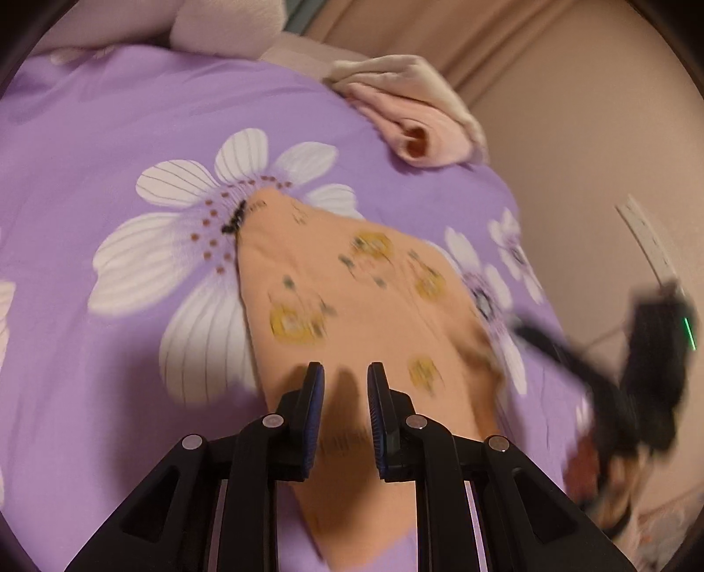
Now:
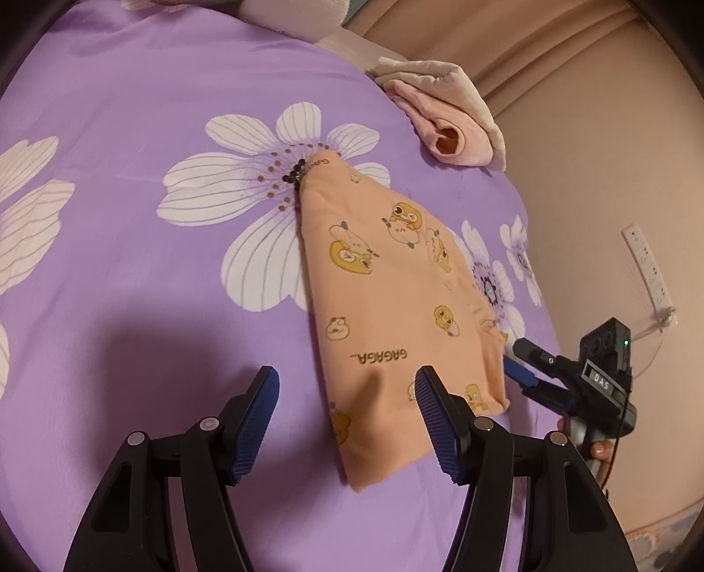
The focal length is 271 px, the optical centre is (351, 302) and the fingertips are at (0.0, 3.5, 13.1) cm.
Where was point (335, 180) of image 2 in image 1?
[275, 226]
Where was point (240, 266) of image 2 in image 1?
[178, 354]
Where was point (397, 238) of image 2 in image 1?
[360, 278]
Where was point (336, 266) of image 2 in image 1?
[279, 340]
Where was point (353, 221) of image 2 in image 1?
[300, 273]
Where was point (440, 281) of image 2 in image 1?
[417, 319]
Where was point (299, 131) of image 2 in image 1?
[242, 165]
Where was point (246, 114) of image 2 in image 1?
[180, 157]
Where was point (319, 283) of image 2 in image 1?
[262, 363]
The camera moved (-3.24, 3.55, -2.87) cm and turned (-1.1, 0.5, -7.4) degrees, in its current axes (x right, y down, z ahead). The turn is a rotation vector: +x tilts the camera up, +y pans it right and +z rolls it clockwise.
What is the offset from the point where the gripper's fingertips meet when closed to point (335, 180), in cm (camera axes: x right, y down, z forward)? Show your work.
Match in image 1: (275, 226)
Lens distortion: small
Corrected for the turn = (275, 226) rotated by (1.1, -0.5, 7.4) degrees = (283, 211)
Shift in x = 283 - 335 = -52 px
Pixels from centre = 283 - 351 = -68 px
Depth = (focal length · move right - pixels from centre · move ahead) / shift = (271 · (-3.24) - (-68) · (-2.87)) / (-52) = (-878.04 - 195.16) / (-52) = -1073.2 / (-52) = 20.6 cm
Right of the camera ≈ -1.3 cm
Down from the camera ≈ -10.0 cm
From the fingertips = (right, down, depth) - fingertips = (-1.3, -10.0, 20.6) - (0.0, 3.5, 13.1) = (-1.3, -13.5, 7.5) cm
Between the fingers? no
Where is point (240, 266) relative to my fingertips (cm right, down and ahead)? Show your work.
Match in image 1: (178, 354)
Lens distortion: too large to triangulate
Depth ≈ 15.4 cm
Right of the camera ≈ -6.7 cm
Down from the camera ≈ -2.2 cm
From the fingertips = (right, down, depth) - fingertips = (-6.7, -2.2, 15.4) - (0.0, 3.5, 13.1) = (-6.7, -5.7, 2.3) cm
Between the fingers? no
